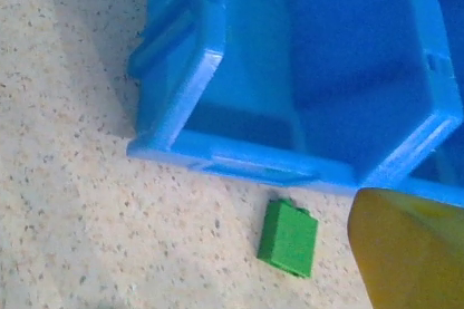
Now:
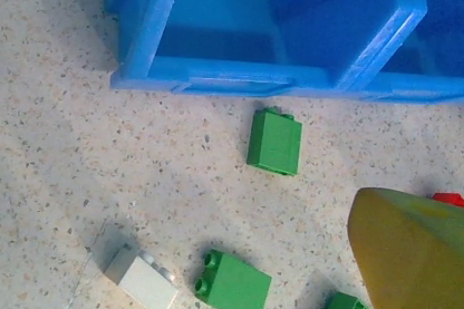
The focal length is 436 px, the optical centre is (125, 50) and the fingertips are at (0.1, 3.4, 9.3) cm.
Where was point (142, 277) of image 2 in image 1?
out of view
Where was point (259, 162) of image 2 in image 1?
[271, 257]
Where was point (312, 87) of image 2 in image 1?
[336, 183]
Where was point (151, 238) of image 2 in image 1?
out of view
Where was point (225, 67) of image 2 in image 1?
[251, 150]
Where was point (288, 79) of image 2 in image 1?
[312, 171]
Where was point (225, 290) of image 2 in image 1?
out of view
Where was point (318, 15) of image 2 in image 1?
[344, 108]
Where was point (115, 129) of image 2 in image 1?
[123, 201]
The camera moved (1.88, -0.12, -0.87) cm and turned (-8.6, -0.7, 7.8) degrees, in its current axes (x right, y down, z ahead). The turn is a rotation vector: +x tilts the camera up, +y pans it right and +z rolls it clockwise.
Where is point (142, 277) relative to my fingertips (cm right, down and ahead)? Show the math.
In image 1: out of view, so can't triangulate
Estimated depth ≈ 23.8 cm
Right of the camera = (x - centre x) × depth / focal length = (142 - 125) × 23.8 / 436 = 0.9 cm
Down from the camera = (y - centre y) × depth / focal length = (277 - 50) × 23.8 / 436 = 12.4 cm
Offset = (right, down, depth) - fingertips = (0.9, 12.4, 23.8) - (0.1, 3.4, 9.3) = (0.8, 9.0, 14.5) cm
Between the fingers? no
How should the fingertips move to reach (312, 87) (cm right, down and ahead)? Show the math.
In image 1: (336, 183)
Lens distortion: small
Without the rotation = (336, 183) rotated by (8.6, 0.7, -7.8) degrees = (348, 86)
Parallax in x = 348 - 312 = 36 px
Pixels from centre = 348 - 125 = 223 px
Depth = (focal length × move right - pixels from centre × move ahead) / parallax = (436 × 1.88 - 223 × (-0.87)) / 36 = (819.68 - (-194.01)) / 36 = 1013.69 / 36 = 28.2 cm
Right of the camera = (x - centre x) × depth / focal length = (312 - 125) × 28.2 / 436 = 12.1 cm
Down from the camera = (y - centre y) × depth / focal length = (87 - 50) × 28.2 / 436 = 2.4 cm
Offset = (right, down, depth) - fingertips = (12.1, 2.4, 28.2) - (0.1, 3.4, 9.3) = (12.0, -1.0, 18.9) cm
Between the fingers? no
